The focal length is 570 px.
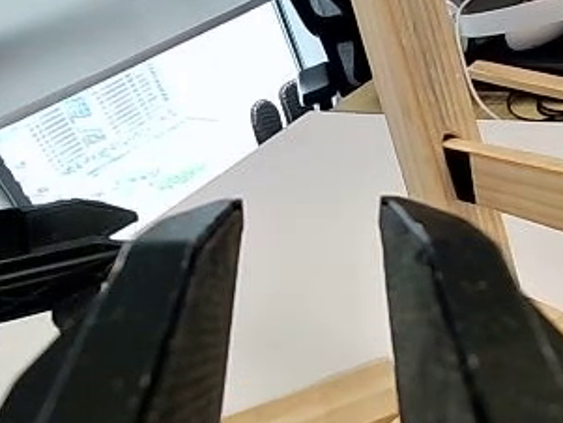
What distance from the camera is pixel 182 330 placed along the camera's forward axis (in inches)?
2.60

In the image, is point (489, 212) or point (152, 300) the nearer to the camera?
point (152, 300)

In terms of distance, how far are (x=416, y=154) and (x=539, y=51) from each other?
0.441m

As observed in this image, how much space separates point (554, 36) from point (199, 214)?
1.982 ft

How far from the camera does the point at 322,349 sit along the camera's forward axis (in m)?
0.367

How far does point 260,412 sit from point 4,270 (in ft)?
0.494

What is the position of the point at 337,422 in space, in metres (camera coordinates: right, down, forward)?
(0.029, 0.106, 0.292)

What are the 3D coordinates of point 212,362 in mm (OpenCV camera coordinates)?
(-10, 21, 81)

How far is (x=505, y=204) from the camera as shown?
0.714 feet

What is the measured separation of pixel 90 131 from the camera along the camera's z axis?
1.635m

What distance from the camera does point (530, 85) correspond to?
0.552m

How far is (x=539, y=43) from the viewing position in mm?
590

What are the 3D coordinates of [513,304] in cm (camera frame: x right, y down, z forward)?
(2.8, 1.1, 6.7)

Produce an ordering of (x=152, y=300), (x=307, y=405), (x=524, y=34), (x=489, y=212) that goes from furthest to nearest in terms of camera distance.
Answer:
(x=524, y=34)
(x=307, y=405)
(x=489, y=212)
(x=152, y=300)

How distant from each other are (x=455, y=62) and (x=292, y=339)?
8.75 inches

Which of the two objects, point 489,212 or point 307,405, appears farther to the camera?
point 307,405

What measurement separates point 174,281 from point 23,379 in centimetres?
1.9

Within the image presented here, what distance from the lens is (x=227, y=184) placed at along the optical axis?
25.58 inches

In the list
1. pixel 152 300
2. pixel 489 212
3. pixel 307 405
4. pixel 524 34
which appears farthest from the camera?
pixel 524 34

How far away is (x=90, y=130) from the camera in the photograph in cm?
163.4

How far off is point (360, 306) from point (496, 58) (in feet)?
1.257

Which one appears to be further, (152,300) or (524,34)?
(524,34)

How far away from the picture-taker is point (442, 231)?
0.080 m
